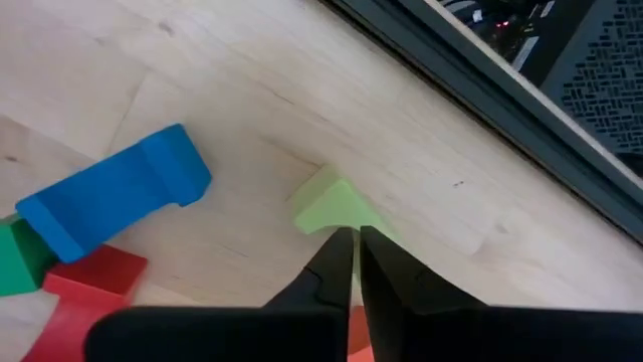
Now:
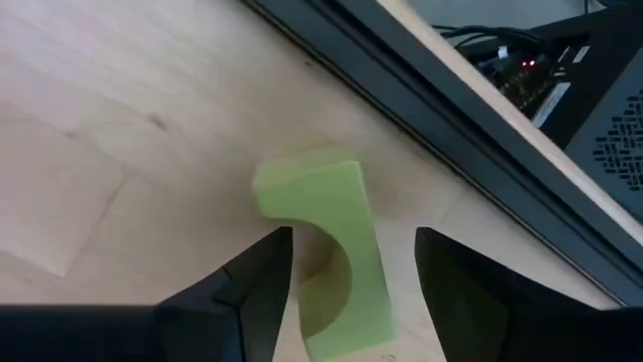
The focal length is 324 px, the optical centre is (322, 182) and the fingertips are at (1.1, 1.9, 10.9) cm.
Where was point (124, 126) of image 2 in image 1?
[139, 32]
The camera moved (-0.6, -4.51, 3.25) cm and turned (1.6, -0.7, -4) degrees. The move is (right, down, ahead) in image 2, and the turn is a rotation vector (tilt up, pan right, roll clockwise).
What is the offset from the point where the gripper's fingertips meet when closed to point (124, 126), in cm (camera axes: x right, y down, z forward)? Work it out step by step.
Same point in image 1: (139, 32)
Lens distortion: small
Corrected for the turn = (139, 32) rotated by (-1.6, 0.7, 4) degrees = (157, 32)
Shift in y = 32 − 126 = -94 px
Pixels from centre = 32 − 182 = -150 px
Depth = (focal length × move down − pixels from centre × move ahead) / shift = (324 × (-4.51) − (-150) × 3.25) / (-94) = (-1461.24 − (-487.5)) / (-94) = -973.74 / (-94) = 10.4 cm
Right of the camera = (x − centre x) × depth / focal length = (124 − 322) × 10.4 / 324 = -6.4 cm
Down from the camera = (y − centre y) × depth / focal length = (126 − 182) × 10.4 / 324 = -1.8 cm
Offset = (right, down, depth) − fingertips = (-6.4, -1.8, 10.4) − (1.1, 1.9, 10.9) = (-7.5, -3.7, -0.5) cm
Between the fingers? no
